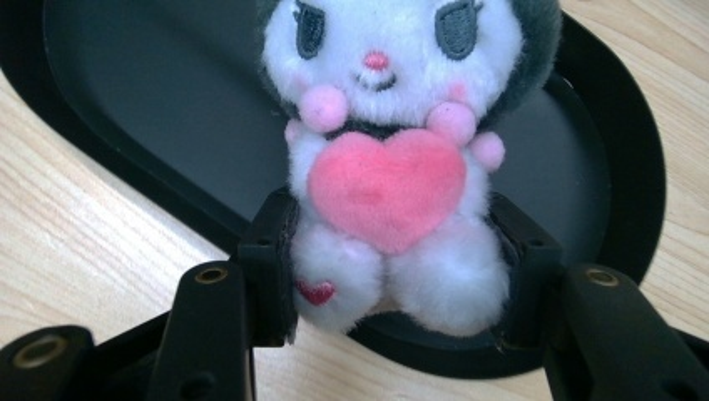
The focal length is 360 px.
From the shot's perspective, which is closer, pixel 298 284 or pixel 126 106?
pixel 298 284

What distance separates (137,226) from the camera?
16.8 cm

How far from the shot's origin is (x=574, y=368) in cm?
6.4

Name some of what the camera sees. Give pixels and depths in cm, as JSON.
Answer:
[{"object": "bare black tray", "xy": [166, 107], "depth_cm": 17.0}, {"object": "plush toy", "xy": [388, 157], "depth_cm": 6.2}]

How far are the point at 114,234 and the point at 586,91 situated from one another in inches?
8.95

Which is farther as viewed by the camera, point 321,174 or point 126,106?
point 126,106

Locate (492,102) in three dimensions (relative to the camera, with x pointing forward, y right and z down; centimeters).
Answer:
(6.5, 2.5, -1.8)

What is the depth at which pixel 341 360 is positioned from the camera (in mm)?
166

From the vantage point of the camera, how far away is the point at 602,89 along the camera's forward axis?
0.157 meters

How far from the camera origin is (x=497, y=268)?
73 millimetres

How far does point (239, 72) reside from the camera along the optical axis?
0.561 feet

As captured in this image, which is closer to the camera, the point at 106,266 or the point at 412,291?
the point at 412,291

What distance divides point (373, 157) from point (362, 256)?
1.9 centimetres

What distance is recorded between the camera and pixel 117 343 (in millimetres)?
63

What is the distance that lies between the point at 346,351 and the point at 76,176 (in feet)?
0.495

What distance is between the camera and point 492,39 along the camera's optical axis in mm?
58

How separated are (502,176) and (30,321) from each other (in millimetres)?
227

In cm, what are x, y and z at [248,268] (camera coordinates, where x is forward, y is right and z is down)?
(7.4, -2.1, 1.4)
